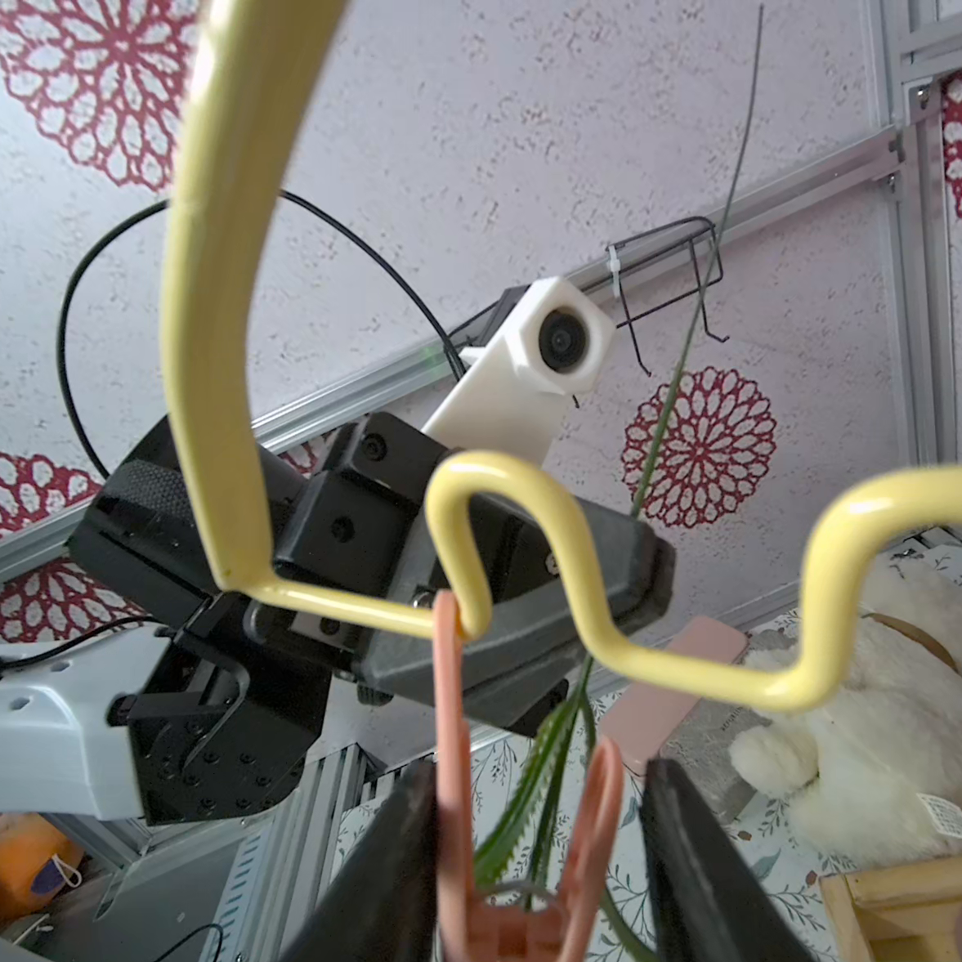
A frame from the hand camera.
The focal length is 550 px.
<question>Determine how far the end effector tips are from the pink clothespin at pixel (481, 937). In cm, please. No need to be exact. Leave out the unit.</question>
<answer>2</answer>
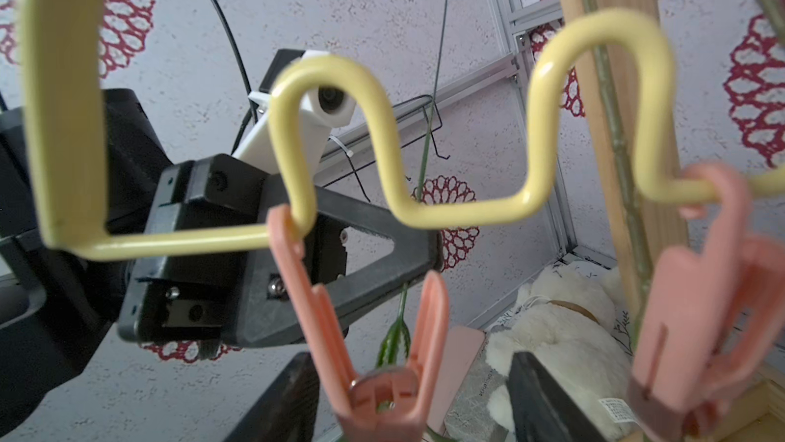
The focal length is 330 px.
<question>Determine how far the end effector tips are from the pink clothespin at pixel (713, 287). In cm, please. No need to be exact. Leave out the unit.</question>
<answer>7</answer>
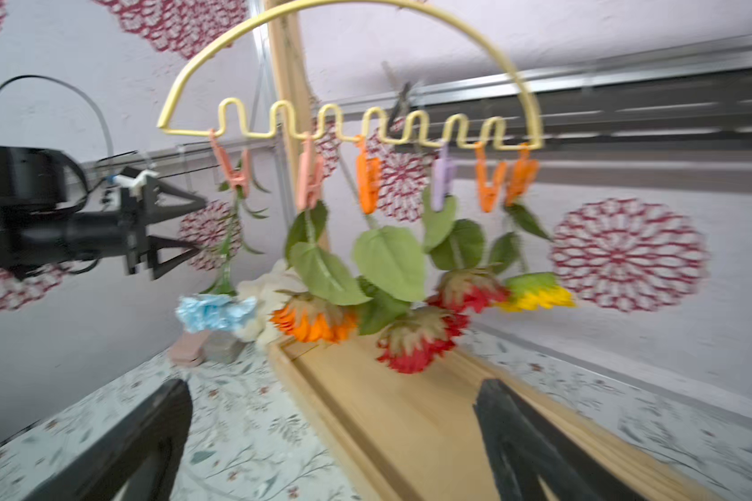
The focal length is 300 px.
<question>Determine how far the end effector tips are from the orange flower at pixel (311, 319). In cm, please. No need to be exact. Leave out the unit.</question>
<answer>24</answer>
